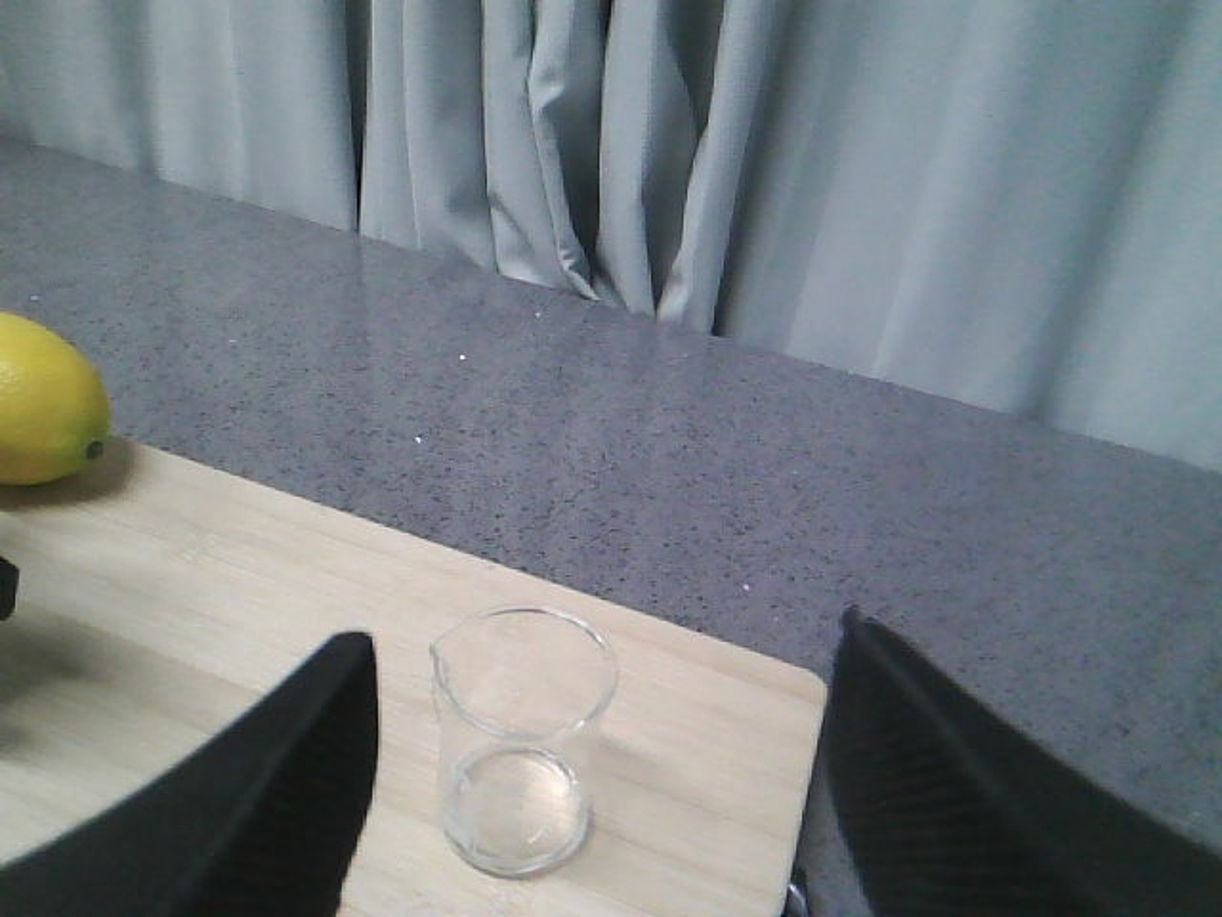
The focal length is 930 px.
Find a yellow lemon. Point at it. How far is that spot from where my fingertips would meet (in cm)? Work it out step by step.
Where the fingertips would meet: at (623, 693), depth ≈ 11.7 cm
Yellow lemon: at (42, 400), depth ≈ 35.5 cm
Ahead = object depth − fingertip depth = 35.5 − 11.7 = 23.8 cm
Right of the fingertips ≈ -21.7 cm
Down from the fingertips ≈ -4.6 cm
Total distance = √(ahead² + right² + down²) = √(23.8² + (-21.7)² + (-4.6)²) = 32.5 cm
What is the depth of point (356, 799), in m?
0.101
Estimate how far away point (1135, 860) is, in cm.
6.8
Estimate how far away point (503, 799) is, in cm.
28.0
